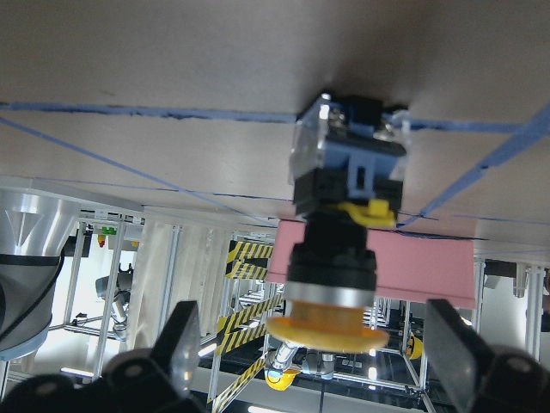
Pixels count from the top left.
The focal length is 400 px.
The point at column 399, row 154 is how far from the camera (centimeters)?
13 centimeters
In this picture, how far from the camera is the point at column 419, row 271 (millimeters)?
602 millimeters
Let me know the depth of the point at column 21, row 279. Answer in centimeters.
56 centimeters
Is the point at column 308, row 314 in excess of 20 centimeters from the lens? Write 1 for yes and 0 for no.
0
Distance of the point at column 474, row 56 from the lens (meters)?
0.10 meters
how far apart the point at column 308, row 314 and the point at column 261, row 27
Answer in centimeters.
8 centimeters
